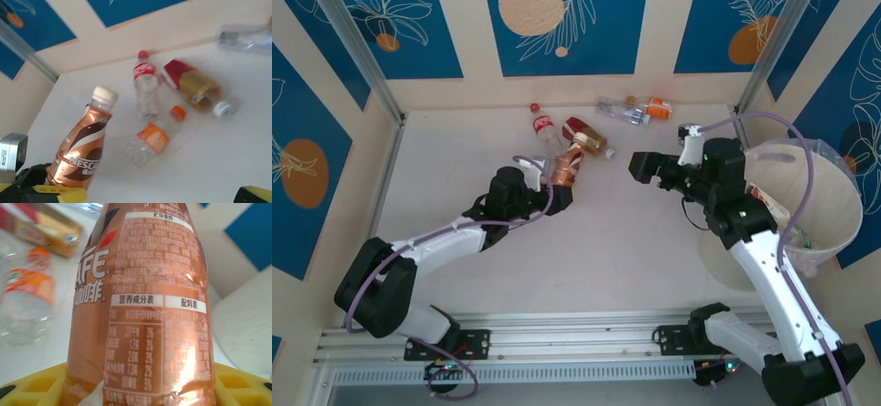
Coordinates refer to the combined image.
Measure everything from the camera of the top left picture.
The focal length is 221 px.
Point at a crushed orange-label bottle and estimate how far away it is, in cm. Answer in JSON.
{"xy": [151, 137], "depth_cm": 44.0}
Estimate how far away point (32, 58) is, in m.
0.877
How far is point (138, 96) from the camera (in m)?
0.552
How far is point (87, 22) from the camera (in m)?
0.649
